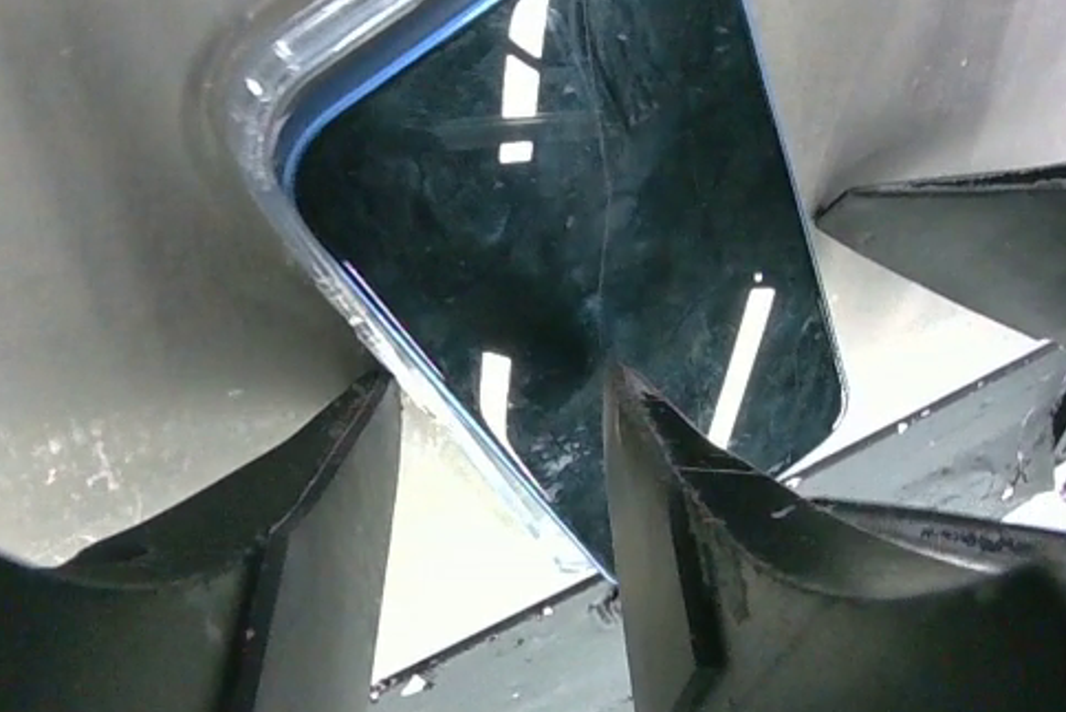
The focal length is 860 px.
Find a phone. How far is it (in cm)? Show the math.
Position in the image: (531, 179)
Edge pixels: (371, 345), (767, 96)
Apparent span = √((767 − 371)² + (345 − 96)²) = 468 px
Real span ≈ 7.2 cm
Distance = focal length × real span / apparent span = 860 × 7.2 / 468 = 13.2 cm
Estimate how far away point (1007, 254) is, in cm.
18.5
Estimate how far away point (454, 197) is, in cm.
11.7
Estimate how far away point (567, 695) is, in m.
0.248
